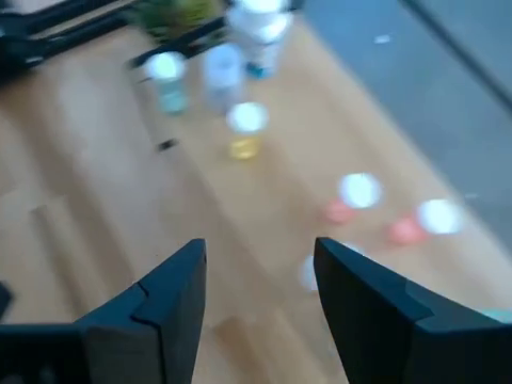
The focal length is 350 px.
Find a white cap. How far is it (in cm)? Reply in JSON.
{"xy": [360, 190], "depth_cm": 25.7}
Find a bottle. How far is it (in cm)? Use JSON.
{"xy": [249, 117], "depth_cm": 27.4}
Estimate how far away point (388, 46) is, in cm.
164.6
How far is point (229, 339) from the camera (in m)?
0.42
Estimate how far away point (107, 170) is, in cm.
47.6
